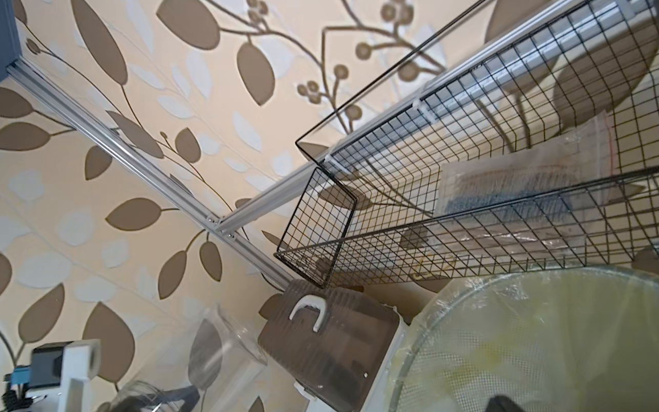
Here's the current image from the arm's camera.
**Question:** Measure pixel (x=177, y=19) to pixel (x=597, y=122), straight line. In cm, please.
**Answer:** about 48.6 cm

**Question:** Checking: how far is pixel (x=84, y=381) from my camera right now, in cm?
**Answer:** about 27.7 cm

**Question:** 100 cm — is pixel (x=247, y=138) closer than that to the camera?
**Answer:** yes

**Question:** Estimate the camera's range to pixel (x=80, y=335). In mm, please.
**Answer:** about 683 mm

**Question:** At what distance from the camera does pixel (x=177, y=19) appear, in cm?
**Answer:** about 46.5 cm

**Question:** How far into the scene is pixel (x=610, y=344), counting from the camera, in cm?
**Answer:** about 31.0 cm

